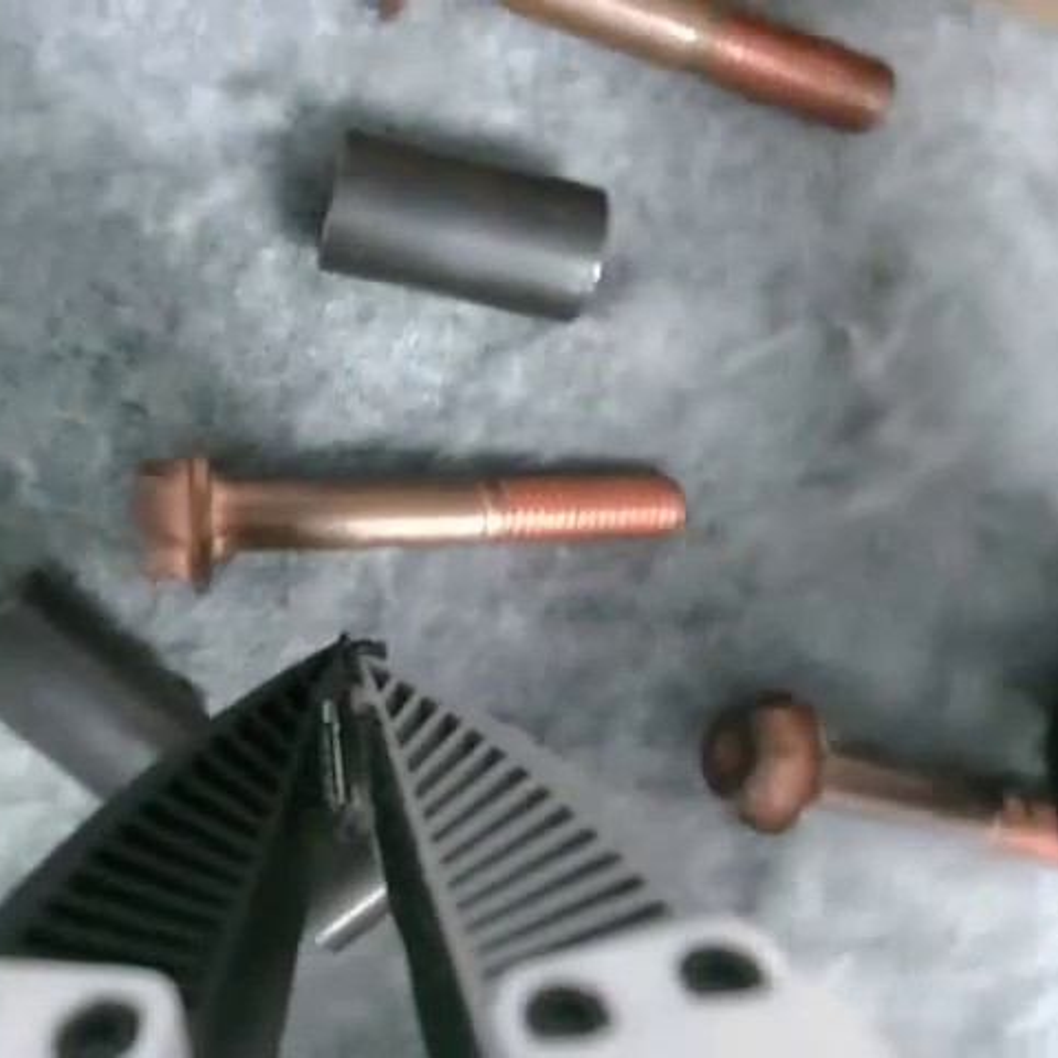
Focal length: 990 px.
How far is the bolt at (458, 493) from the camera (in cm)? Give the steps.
Physical size ~ 7.0 cm
Endpoints: (138, 527), (660, 472)
Size in the image = sqrt((660 - 138)**2 + (527 - 472)**2) = 525 px
Distance from the camera = focal length * physical size / size in the image = 990 * 7.0 / 525 = 13.2 cm
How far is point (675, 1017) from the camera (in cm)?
6.8
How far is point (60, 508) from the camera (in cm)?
13.2
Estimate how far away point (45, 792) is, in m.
0.140
